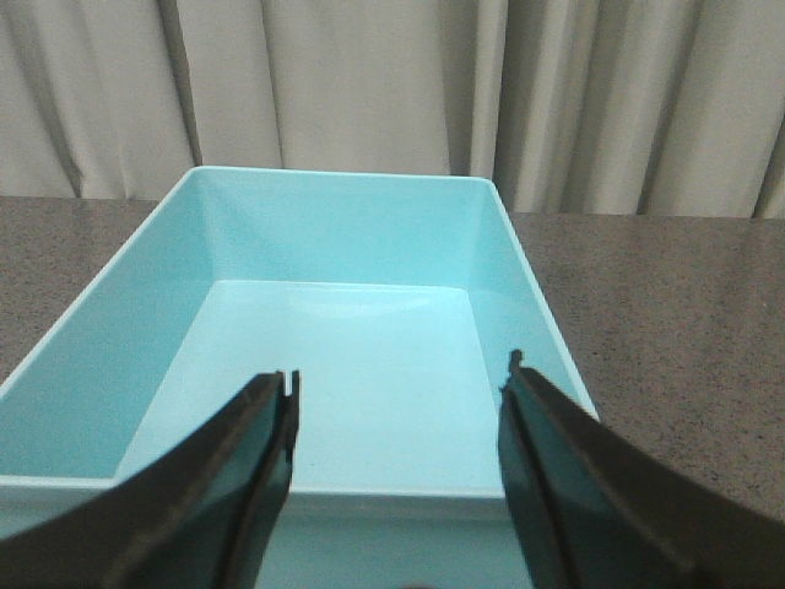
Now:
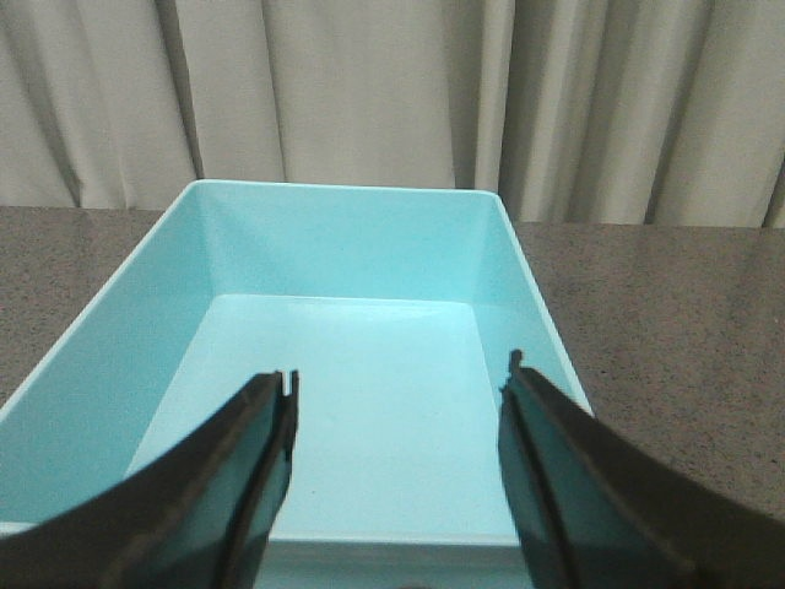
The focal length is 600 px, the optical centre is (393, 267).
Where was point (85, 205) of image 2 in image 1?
[85, 195]
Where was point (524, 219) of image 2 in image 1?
[519, 209]
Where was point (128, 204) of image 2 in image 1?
[127, 194]
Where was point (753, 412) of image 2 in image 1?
[741, 391]
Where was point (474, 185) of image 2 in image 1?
[469, 174]
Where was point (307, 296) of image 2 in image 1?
[305, 282]
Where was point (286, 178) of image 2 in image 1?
[284, 166]
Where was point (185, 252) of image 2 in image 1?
[186, 237]
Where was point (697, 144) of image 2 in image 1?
[688, 136]
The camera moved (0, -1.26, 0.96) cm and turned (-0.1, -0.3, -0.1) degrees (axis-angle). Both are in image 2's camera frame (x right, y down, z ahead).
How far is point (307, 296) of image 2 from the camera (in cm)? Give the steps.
Same point in image 1: (305, 282)
Lens distortion: small
Corrected for the turn = (305, 282) rotated by (0.1, 0.3, 0.1) degrees = (308, 281)
Shift in y = 281 − 296 = -15 px
Pixels from centre = 281 − 267 = 14 px
Depth = (focal length × move down − pixels from centre × move ahead) ÷ shift = (600 × (-1.26) − 14 × 0.96) ÷ (-15) = (-756 − 13.44) ÷ (-15) = -769.44 ÷ (-15) = 51.3 cm
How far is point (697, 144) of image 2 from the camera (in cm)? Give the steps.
Same point in image 1: (688, 136)
Lens distortion: small
Corrected for the turn = (688, 136) rotated by (0.1, 0.3, 0.1) degrees = (692, 135)
Shift in y = 135 − 144 = -9 px, too small to triangulate
Depth ≈ 66.5 cm
